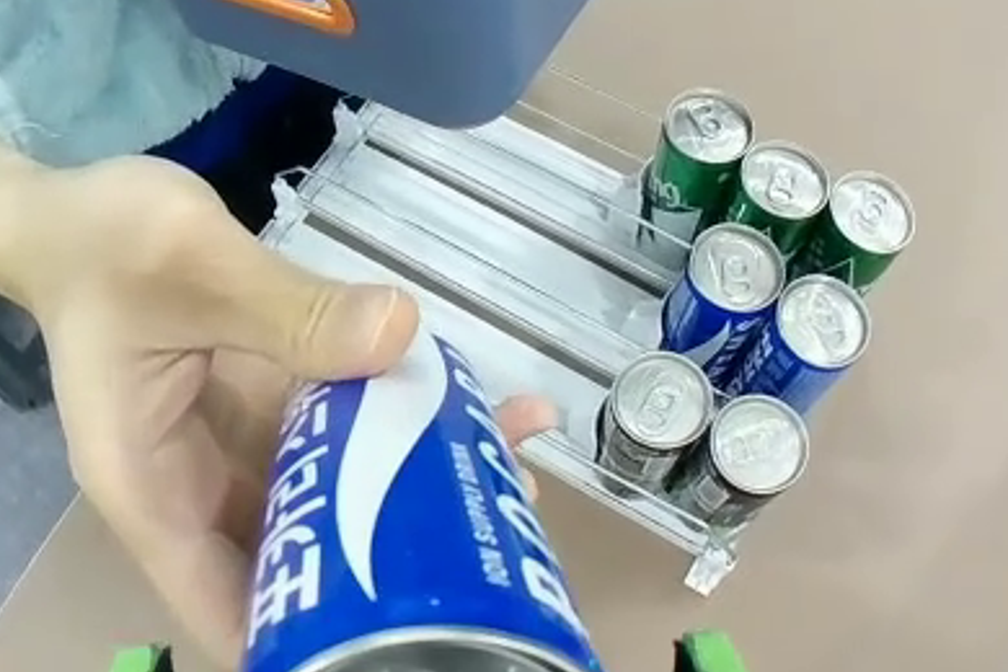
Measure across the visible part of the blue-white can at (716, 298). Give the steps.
Physical size: about 5.0 cm
Edges: (679, 279), (764, 322)
Size in the image = sqrt((764 - 679)^2 + (322 - 279)^2) = 95 px
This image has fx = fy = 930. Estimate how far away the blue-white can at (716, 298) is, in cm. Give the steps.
Distance = focal length * physical size / size in the image = 930 * 5.0 / 95 = 48.9 cm
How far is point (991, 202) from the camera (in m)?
0.628
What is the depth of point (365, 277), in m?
0.626
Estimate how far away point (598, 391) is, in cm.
58.5
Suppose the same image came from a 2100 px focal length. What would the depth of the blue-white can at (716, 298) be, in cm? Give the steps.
Distance = focal length * physical size / size in the image = 2100 * 5.0 / 95 = 110.5 cm
